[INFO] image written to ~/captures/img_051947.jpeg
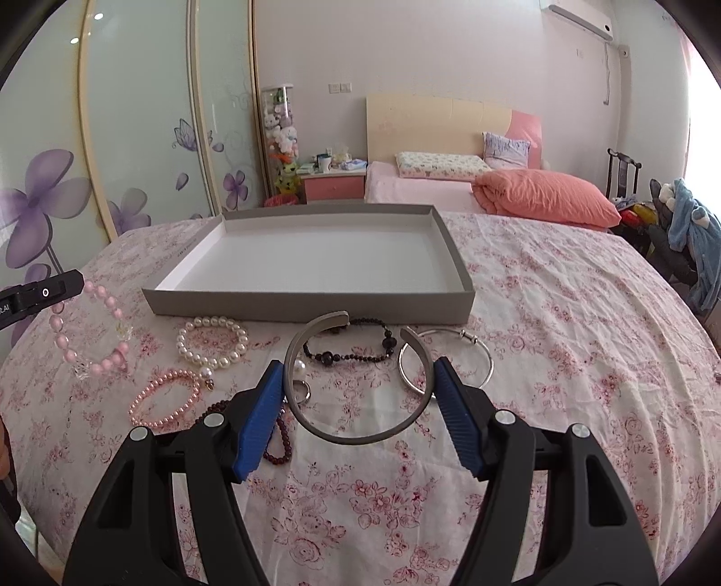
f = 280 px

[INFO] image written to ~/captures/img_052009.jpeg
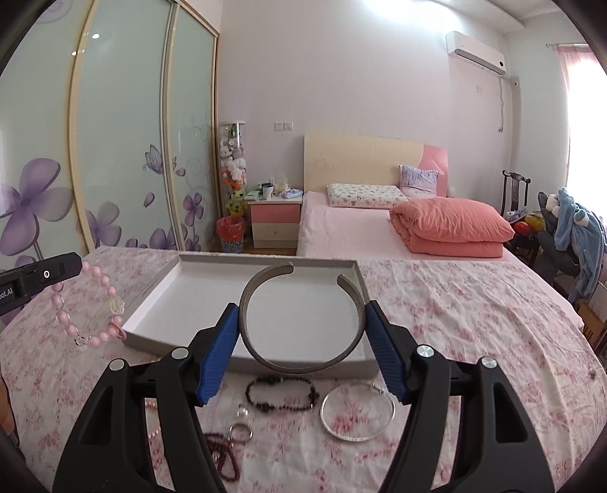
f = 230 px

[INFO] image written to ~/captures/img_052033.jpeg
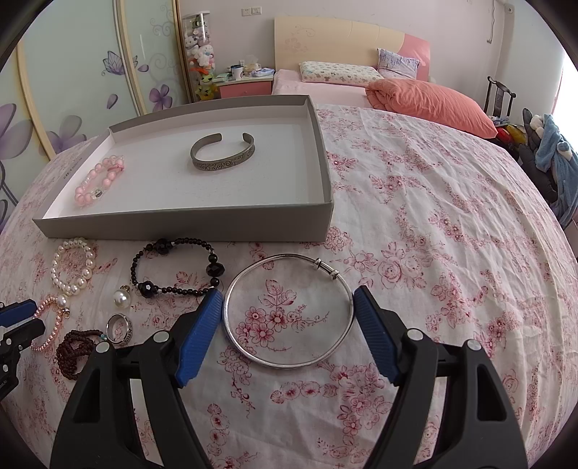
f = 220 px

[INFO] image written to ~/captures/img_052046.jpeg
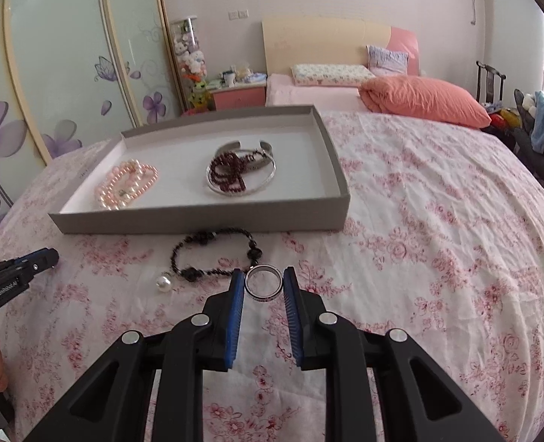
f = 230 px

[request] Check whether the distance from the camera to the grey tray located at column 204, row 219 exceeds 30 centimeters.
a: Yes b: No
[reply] b
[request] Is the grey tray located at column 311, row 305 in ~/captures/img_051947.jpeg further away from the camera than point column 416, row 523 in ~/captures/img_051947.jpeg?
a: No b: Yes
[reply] b
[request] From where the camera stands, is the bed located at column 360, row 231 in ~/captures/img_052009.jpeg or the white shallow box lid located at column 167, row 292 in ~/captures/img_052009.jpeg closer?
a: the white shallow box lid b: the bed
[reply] a
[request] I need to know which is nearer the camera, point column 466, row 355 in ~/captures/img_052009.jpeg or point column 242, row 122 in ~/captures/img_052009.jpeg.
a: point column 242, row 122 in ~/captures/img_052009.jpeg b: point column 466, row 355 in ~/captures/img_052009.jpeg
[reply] b
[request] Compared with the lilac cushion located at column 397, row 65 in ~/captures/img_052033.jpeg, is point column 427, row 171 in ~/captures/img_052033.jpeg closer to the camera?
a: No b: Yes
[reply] b
